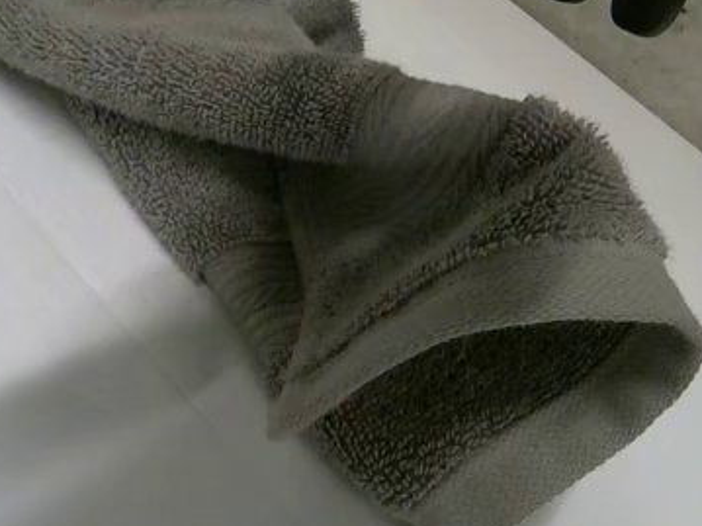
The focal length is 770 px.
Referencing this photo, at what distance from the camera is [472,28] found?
0.56 metres

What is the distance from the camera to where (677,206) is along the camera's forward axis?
19.98 inches

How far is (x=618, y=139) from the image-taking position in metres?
0.54

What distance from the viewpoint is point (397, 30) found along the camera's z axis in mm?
485

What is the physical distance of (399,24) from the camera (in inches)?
19.50

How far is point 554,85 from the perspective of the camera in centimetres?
56.0
